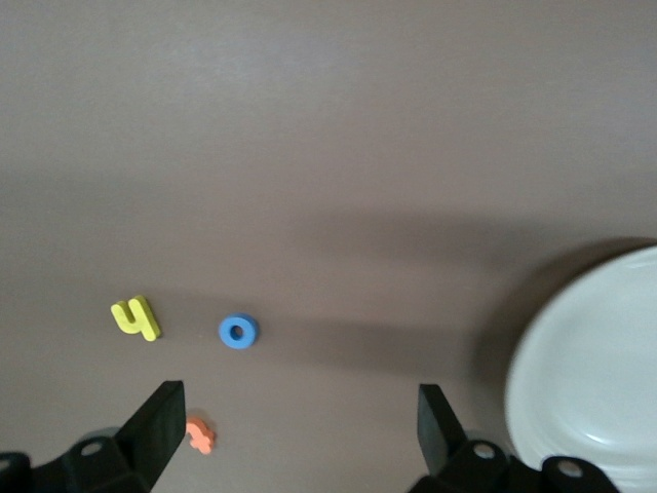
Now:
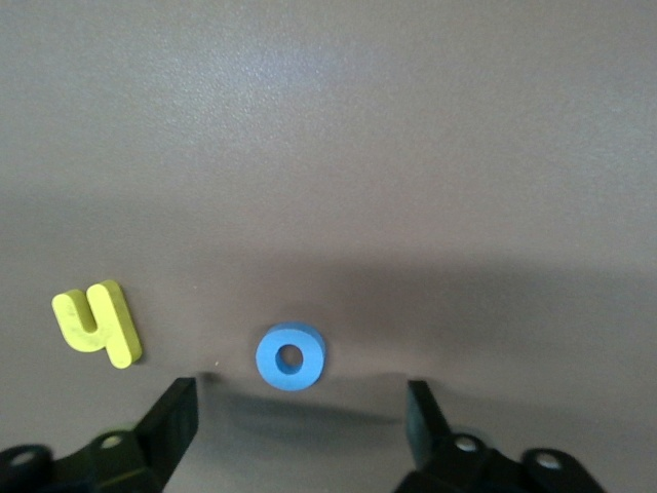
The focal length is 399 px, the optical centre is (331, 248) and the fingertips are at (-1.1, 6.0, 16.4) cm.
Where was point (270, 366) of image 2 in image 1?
[227, 337]
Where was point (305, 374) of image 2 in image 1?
[246, 340]
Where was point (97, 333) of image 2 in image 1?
[135, 323]
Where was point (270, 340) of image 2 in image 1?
[226, 324]
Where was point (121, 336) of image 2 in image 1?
[148, 324]
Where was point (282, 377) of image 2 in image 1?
[234, 342]
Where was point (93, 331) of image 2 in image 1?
[134, 322]
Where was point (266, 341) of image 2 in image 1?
[224, 324]
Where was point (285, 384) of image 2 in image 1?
[237, 345]
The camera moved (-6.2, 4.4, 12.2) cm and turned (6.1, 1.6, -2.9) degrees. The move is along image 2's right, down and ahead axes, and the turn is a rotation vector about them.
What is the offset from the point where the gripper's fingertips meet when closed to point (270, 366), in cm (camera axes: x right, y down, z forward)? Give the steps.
In image 1: (227, 337)
Lens distortion: small
Corrected for the turn = (227, 337) rotated by (-6.1, -1.6, 2.9) degrees = (206, 378)
Parallax in x = 206 - 270 = -64 px
Pixels from centre = 206 - 331 = -125 px
Depth = (focal length × move right - pixels from centre × move ahead) / parallax = (399 × (-6.2) - (-125) × 12.2) / (-64) = (-2473.8 - (-1525)) / (-64) = -948.8 / (-64) = 14.8 cm
Right of the camera = (x - centre x) × depth / focal length = (270 - 331) × 14.8 / 399 = -2.3 cm
Down from the camera = (y - centre y) × depth / focal length = (366 - 248) × 14.8 / 399 = 4.4 cm
Offset = (right, down, depth) - fingertips = (-2.3, 4.4, 14.8) - (-1.1, 6.0, 16.4) = (-1.2, -1.6, -1.6) cm
Would the fingertips close on that exact spot? maybe
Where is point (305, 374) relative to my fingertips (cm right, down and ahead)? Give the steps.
In image 1: (246, 340)
Lens distortion: small
Corrected for the turn = (246, 340) rotated by (-6.1, -1.6, 2.9) degrees = (226, 382)
Parallax in x = 226 - 305 = -79 px
Pixels from centre = 226 - 331 = -105 px
Depth = (focal length × move right - pixels from centre × move ahead) / parallax = (399 × (-6.2) - (-105) × 12.2) / (-79) = (-2473.8 - (-1281)) / (-79) = -1192.8 / (-79) = 15.1 cm
Right of the camera = (x - centre x) × depth / focal length = (305 - 331) × 15.1 / 399 = -1.0 cm
Down from the camera = (y - centre y) × depth / focal length = (374 - 248) × 15.1 / 399 = 4.8 cm
Offset = (right, down, depth) - fingertips = (-1.0, 4.8, 15.1) - (-1.1, 6.0, 16.4) = (0.1, -1.2, -1.3) cm
Would the fingertips close on that exact spot? maybe
